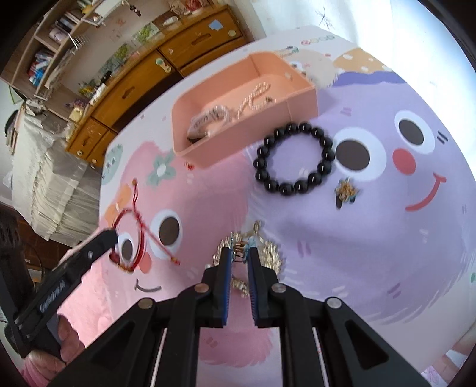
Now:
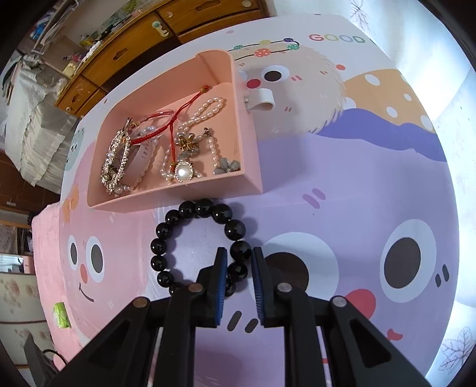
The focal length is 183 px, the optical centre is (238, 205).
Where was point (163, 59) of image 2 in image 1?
[196, 75]
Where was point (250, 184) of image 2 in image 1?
[315, 102]
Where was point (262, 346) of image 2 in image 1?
[368, 211]
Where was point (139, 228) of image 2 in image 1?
[229, 170]
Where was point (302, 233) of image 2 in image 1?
[350, 127]
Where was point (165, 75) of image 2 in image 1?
[227, 69]
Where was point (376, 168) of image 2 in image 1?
[369, 93]
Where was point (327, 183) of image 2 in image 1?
[349, 104]
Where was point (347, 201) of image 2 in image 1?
[363, 109]
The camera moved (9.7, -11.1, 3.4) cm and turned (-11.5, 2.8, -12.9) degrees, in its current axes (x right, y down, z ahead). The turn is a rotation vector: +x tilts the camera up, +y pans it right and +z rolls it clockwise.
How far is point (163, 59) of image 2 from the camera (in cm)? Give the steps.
In image 1: (196, 75)
Lens distortion: too large to triangulate
Estimated depth ≈ 22.1 cm
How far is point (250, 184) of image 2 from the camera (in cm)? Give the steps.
In image 1: (315, 102)
Lens distortion: too large to triangulate
Estimated depth ≈ 10.8 cm
